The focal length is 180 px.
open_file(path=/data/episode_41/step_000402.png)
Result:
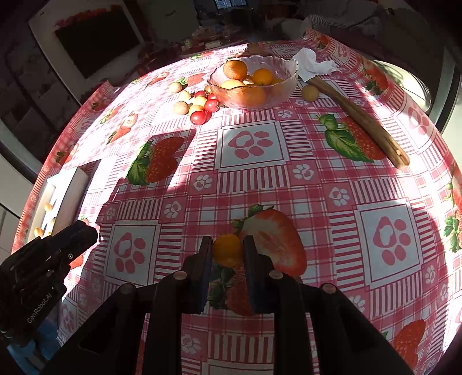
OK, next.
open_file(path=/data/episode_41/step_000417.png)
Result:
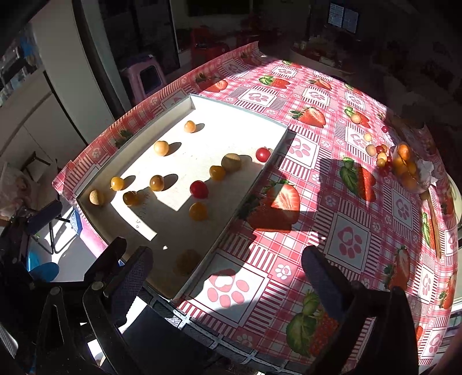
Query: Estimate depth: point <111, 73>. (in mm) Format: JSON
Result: {"result_mm": 794}
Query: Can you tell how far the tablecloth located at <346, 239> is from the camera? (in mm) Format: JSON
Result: {"result_mm": 199}
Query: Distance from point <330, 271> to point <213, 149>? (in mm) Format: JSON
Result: {"result_mm": 240}
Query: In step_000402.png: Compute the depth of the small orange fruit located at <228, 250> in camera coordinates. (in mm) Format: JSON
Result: {"result_mm": 117}
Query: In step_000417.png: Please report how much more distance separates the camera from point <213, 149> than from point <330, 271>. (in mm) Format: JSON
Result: {"result_mm": 199}
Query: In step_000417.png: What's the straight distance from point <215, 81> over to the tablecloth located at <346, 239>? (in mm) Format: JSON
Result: {"result_mm": 453}
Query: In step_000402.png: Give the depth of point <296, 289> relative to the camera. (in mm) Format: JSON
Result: {"result_mm": 63}
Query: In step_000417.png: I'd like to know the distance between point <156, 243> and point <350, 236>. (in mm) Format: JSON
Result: {"result_mm": 260}
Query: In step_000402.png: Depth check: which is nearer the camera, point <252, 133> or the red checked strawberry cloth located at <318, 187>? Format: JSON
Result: {"result": "red checked strawberry cloth located at <318, 187>"}
